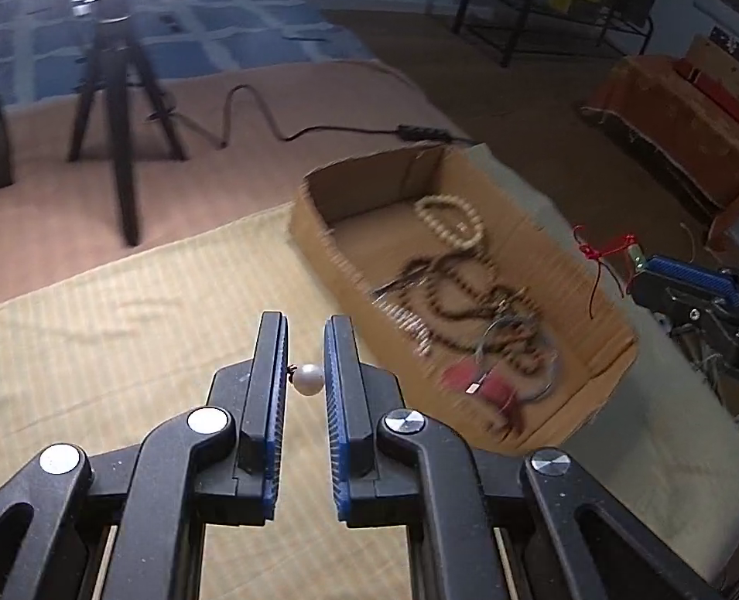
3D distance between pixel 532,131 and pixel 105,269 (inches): 55
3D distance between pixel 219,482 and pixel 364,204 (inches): 14
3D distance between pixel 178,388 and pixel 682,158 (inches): 66
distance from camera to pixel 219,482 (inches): 3
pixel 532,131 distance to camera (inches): 55
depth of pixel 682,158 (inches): 53
